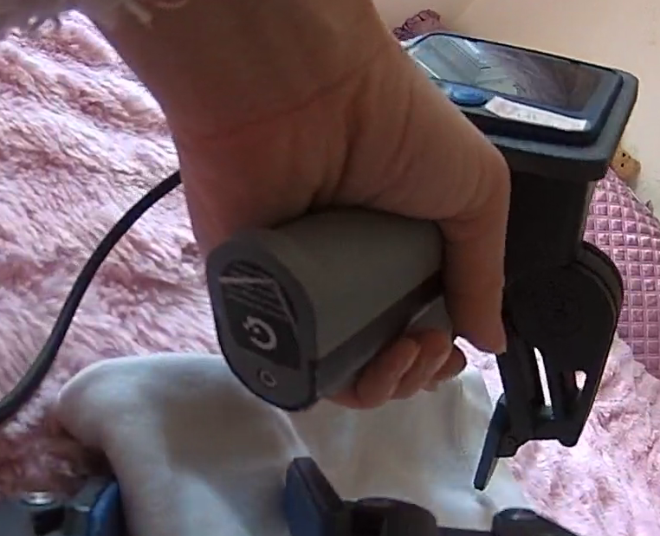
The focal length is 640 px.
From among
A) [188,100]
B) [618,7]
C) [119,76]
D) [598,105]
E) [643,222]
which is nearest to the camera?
[188,100]

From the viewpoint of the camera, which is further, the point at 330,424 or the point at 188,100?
the point at 330,424

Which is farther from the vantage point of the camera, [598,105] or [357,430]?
[357,430]

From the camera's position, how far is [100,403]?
0.130 meters

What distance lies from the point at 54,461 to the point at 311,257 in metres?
0.069

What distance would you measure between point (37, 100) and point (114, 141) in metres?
0.043

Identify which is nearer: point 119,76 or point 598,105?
point 598,105

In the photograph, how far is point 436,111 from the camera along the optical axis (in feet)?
0.426

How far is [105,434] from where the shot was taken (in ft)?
0.414

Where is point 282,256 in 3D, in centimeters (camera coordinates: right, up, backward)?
(-0.8, 0.2, -11.6)

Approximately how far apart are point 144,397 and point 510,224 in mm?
124

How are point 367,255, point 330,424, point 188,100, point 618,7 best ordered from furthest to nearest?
point 618,7
point 330,424
point 367,255
point 188,100

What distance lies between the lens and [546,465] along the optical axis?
1.662 feet

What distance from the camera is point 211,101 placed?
11.2cm

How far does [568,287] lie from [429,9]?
7.341 ft

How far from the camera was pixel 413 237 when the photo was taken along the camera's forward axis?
0.148 metres

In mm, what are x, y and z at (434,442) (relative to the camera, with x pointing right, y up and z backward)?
(48, -77, -282)

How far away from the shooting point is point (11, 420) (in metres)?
0.120

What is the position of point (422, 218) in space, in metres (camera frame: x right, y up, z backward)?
(0.021, 0.011, -0.149)

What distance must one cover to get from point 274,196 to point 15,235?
9.0 centimetres

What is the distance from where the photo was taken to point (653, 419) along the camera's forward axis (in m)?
1.456

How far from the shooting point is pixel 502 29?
90.31 inches

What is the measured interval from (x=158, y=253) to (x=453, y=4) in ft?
7.717
